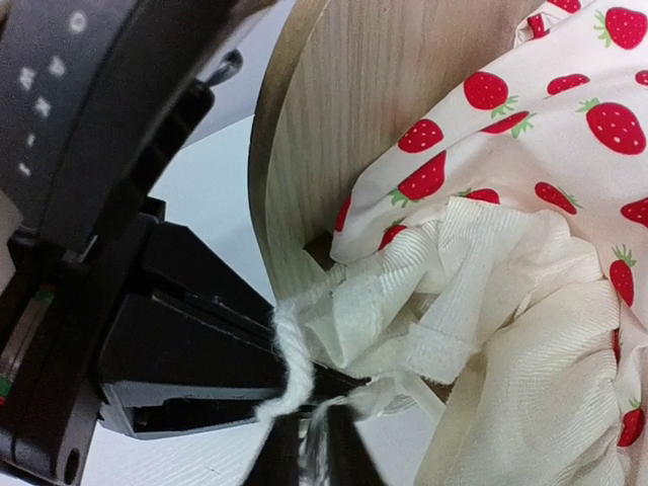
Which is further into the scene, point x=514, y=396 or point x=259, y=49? Point x=259, y=49
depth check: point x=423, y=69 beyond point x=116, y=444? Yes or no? No
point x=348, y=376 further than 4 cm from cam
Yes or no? Yes
